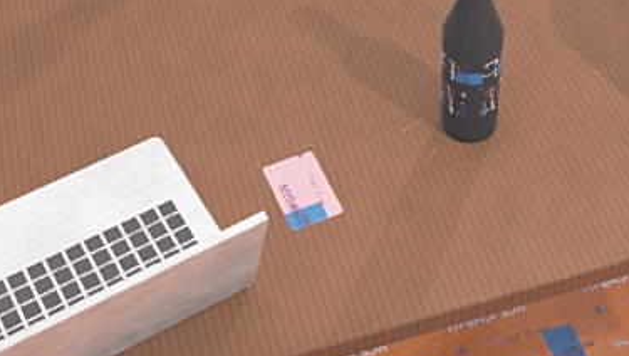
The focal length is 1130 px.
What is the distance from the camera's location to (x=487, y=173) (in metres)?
1.135

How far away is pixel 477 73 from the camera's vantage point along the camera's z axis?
1.078m

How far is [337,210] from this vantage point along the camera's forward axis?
44.05 inches

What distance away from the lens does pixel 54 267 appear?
1.087m

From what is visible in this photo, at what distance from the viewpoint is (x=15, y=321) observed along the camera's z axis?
3.457 ft

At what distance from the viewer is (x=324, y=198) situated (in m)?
1.129

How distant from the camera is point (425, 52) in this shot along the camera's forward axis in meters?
1.246

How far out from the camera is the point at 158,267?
864mm

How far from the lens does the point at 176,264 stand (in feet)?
2.846
